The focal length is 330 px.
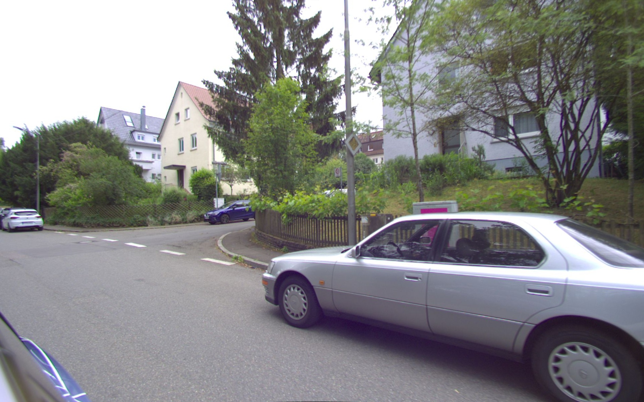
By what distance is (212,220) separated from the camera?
2085 centimetres

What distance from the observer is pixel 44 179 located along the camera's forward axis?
1178 inches

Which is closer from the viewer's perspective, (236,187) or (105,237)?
(105,237)

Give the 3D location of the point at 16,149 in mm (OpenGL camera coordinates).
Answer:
(-29839, 4846, -33203)

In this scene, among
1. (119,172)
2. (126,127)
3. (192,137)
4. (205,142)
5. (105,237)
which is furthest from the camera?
(126,127)

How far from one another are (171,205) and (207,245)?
1215 centimetres

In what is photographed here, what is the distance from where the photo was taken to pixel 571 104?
7933mm

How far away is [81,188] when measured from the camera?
70.5 feet

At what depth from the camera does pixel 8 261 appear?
368 inches

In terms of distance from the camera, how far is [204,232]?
16.0 metres

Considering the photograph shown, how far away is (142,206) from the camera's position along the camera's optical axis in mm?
22058

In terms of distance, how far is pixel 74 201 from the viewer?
77.6 feet

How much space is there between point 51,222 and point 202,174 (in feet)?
40.6

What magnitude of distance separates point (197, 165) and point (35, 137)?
15.5 metres

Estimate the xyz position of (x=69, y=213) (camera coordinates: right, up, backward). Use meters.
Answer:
(-18.19, -1.01, -24.57)

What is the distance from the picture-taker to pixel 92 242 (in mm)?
14127

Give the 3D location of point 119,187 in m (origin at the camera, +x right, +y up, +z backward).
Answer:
(-12.83, 0.80, -21.78)

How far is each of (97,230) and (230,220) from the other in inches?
316

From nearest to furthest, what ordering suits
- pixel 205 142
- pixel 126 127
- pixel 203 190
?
1. pixel 203 190
2. pixel 205 142
3. pixel 126 127

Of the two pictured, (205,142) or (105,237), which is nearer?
(105,237)

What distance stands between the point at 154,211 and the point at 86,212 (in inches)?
186

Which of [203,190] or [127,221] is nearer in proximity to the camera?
[127,221]

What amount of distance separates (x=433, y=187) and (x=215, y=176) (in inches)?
651
